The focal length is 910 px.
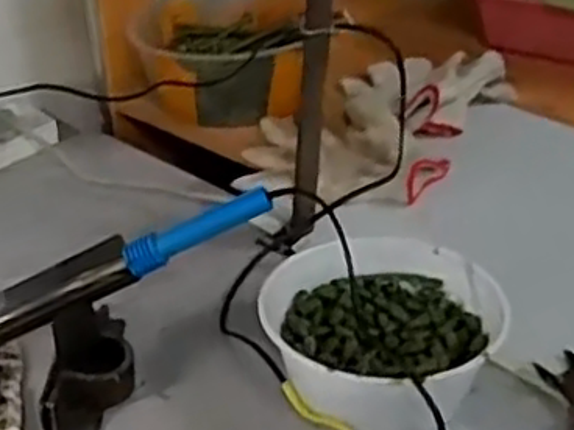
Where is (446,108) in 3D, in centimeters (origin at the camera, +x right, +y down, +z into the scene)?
(16.2, -11.1, 102.0)

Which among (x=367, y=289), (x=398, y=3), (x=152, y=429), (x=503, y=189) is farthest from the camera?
(x=398, y=3)

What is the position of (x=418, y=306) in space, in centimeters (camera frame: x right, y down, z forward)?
(9.8, 7.1, 73.2)

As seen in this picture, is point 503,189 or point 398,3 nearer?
point 503,189

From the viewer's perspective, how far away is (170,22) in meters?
1.156

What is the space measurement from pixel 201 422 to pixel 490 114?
0.486m

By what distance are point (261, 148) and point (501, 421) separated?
1.289 feet

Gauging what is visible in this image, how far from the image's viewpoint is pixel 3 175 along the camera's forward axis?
100.5 centimetres

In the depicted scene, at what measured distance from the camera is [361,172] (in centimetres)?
93.8

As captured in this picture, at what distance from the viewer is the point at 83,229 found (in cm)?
94.1

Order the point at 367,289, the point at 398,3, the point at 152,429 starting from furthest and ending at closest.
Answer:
the point at 398,3 > the point at 367,289 > the point at 152,429

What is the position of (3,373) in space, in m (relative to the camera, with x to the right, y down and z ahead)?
(-0.227, 0.127, 0.704)

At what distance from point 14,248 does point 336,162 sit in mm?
339

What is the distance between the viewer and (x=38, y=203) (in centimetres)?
96.6

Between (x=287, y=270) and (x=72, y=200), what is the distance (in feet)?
1.140

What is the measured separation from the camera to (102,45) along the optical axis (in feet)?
3.691

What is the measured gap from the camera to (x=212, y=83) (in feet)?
3.244

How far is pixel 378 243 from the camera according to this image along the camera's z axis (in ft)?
2.504

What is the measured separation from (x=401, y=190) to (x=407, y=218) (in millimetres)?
27

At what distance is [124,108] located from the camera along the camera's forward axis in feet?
3.789

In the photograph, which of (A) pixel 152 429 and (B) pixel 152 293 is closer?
(A) pixel 152 429

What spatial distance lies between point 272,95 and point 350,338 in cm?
39.5

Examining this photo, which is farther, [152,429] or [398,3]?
[398,3]
